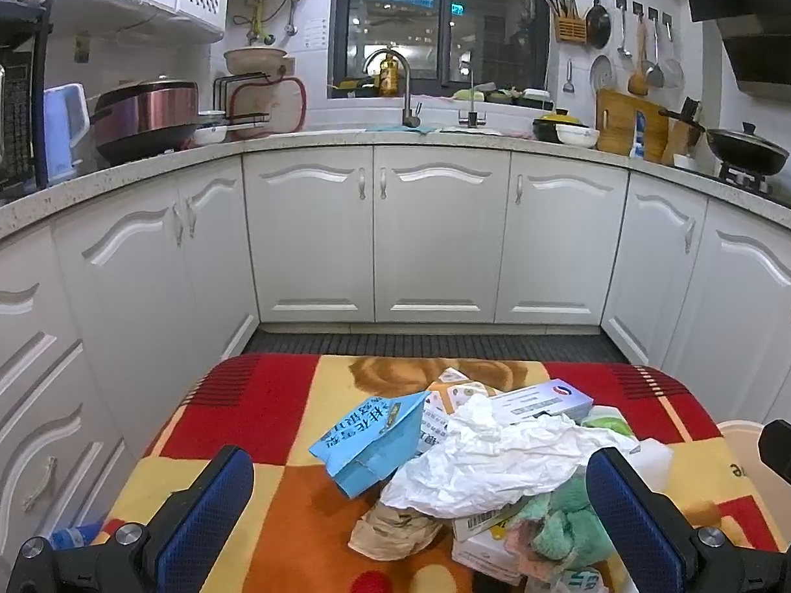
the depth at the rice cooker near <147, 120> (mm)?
742mm.

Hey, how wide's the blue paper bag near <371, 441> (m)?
0.071m.

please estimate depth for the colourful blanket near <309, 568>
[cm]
23.2cm.

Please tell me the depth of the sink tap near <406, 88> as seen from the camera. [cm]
145.4cm.

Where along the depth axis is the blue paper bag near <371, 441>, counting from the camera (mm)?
216mm.

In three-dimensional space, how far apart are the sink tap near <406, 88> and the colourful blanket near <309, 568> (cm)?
174.0cm.

